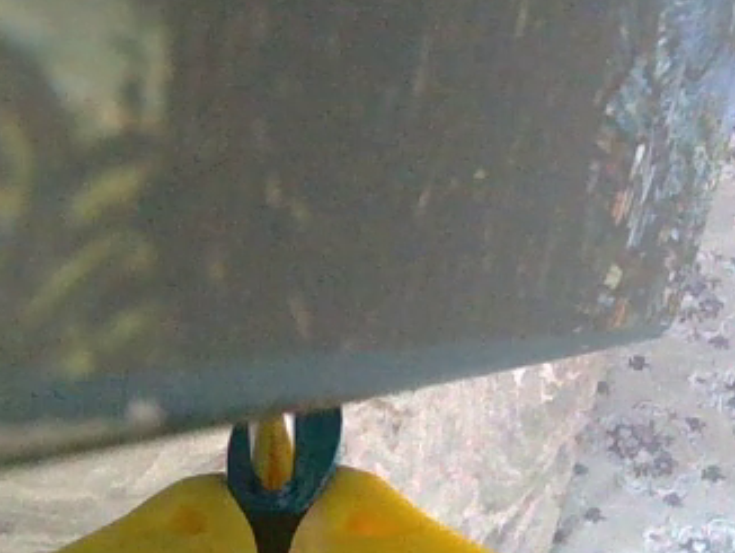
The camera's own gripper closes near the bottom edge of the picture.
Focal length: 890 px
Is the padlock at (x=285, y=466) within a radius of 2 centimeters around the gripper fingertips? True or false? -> True
